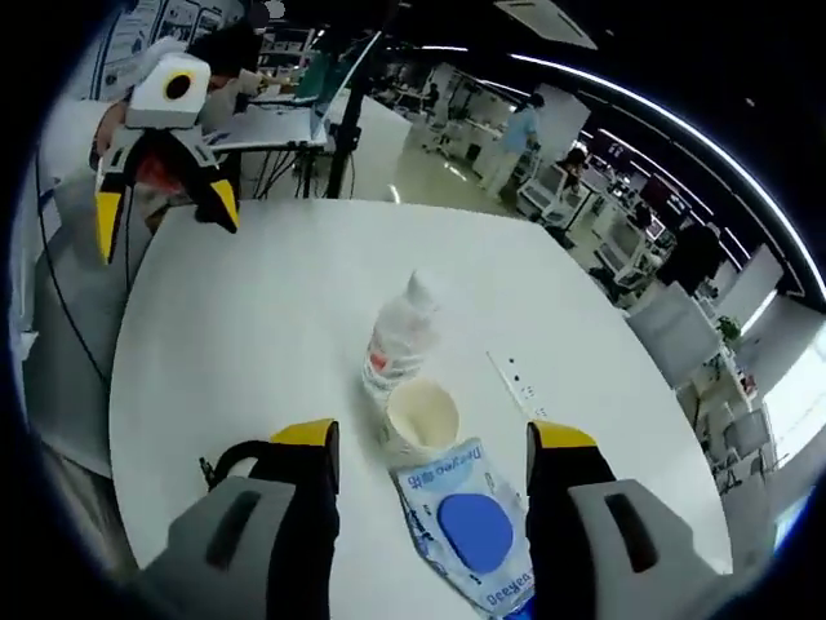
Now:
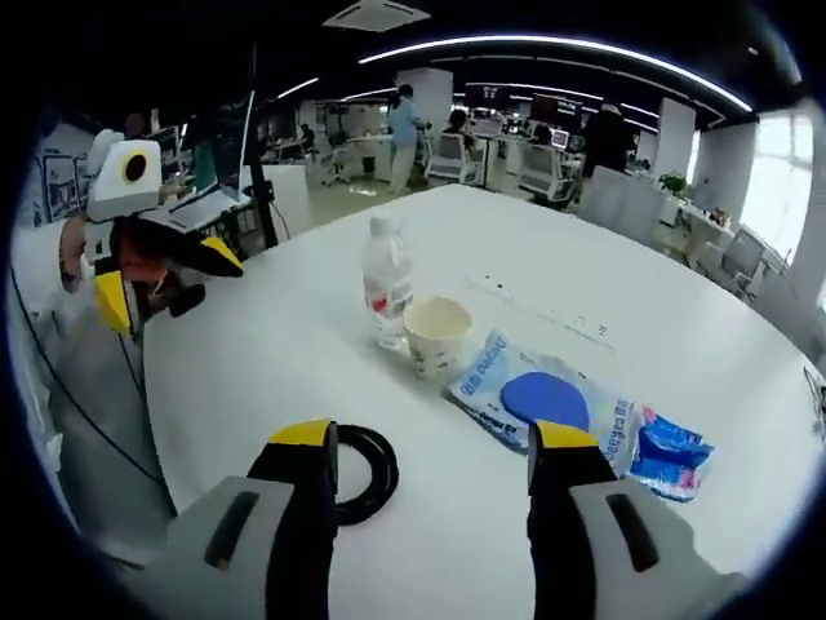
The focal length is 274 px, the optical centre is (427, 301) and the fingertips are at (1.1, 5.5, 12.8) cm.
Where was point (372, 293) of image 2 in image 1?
[376, 348]
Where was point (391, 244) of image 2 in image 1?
[420, 319]
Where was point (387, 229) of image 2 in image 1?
[425, 301]
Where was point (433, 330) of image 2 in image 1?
[411, 421]
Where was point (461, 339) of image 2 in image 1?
[433, 450]
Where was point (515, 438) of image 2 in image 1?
[427, 547]
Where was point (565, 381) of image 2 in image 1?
[508, 520]
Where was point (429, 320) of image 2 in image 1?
[413, 408]
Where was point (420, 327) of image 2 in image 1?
[399, 413]
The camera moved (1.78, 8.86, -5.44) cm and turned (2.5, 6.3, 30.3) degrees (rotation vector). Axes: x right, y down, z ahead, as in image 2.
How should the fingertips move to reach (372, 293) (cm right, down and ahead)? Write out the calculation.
Match in image 1: (376, 348)
Lens distortion: small
Corrected for the turn = (376, 348) rotated by (-2.5, -6.3, -30.3) degrees = (380, 389)
Disparity in y = 389 - 293 = 96 px
Pixels from centre = 389 - 301 = 88 px
Depth = (focal length * move down - pixels from centre * move ahead) / disparity = (274 * 8.86 - 88 * (-5.44)) / 96 = (2427.64 - (-478.72)) / 96 = 2906.36 / 96 = 30.3 cm
Right of the camera = (x - centre x) * depth / focal length = (372 - 427) * 30.3 / 274 = -6.1 cm
Down from the camera = (y - centre y) * depth / focal length = (293 - 301) * 30.3 / 274 = -0.9 cm
Offset = (right, down, depth) - fingertips = (-6.1, -0.9, 30.3) - (1.1, 5.5, 12.8) = (-7.2, -6.4, 17.5) cm
Would closing now pinch that exact spot? no
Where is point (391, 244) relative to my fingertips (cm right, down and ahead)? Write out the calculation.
Match in image 1: (420, 319)
Lens distortion: small
Corrected for the turn = (420, 319) rotated by (-2.5, -6.3, -30.3) degrees = (404, 340)
Disparity in y = 340 - 244 = 96 px
Pixels from centre = 340 - 301 = 39 px
Depth = (focal length * move down - pixels from centre * move ahead) / disparity = (274 * 8.86 - 39 * (-5.44)) / 96 = (2427.64 - (-212.16)) / 96 = 2639.8 / 96 = 27.5 cm
Right of the camera = (x - centre x) * depth / focal length = (391 - 427) * 27.5 / 274 = -3.6 cm
Down from the camera = (y - centre y) * depth / focal length = (244 - 301) * 27.5 / 274 = -5.7 cm
Offset = (right, down, depth) - fingertips = (-3.6, -5.7, 27.5) - (1.1, 5.5, 12.8) = (-4.7, -11.2, 14.7) cm
Would closing now pinch that exact spot? no
